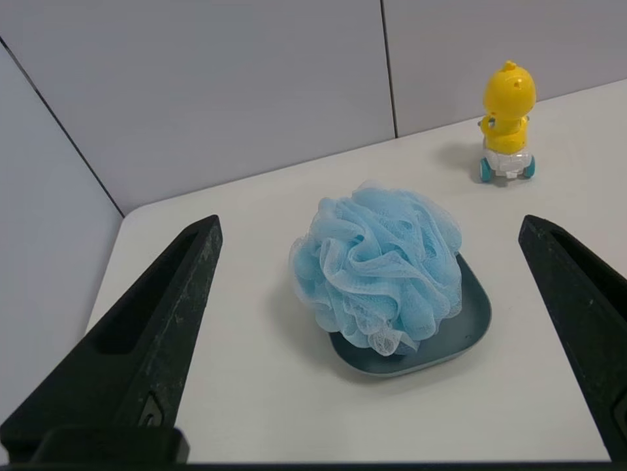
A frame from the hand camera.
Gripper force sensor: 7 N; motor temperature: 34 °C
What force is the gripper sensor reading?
The gripper force sensor reads 7 N.
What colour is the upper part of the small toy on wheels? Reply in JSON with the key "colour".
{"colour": "yellow"}
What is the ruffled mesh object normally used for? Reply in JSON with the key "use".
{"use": "washing the body in the bath or shower"}
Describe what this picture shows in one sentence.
A light blue mesh bath pouf sits on a dark blue-grey dish on a white table, with a small yellow wheeled toy behind it and dark gripper fingers at the edges.
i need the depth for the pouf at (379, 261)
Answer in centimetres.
27.6 cm.
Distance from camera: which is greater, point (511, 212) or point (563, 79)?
Point (563, 79).
